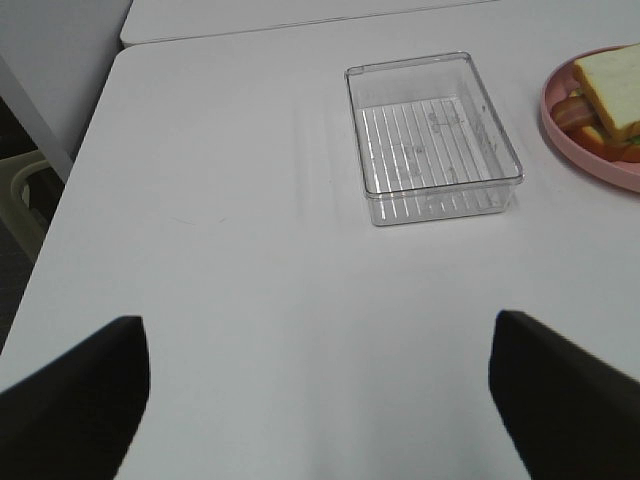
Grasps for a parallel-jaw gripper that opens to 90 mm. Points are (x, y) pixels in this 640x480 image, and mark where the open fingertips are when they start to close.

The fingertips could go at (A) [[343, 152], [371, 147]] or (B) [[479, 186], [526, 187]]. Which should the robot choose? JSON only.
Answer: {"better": "A", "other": "off_balance"}

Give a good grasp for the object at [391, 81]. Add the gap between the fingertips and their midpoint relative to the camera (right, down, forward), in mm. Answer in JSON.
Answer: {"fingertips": [[463, 127], [504, 124]], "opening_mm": 39, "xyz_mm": [164, -91, 489]}

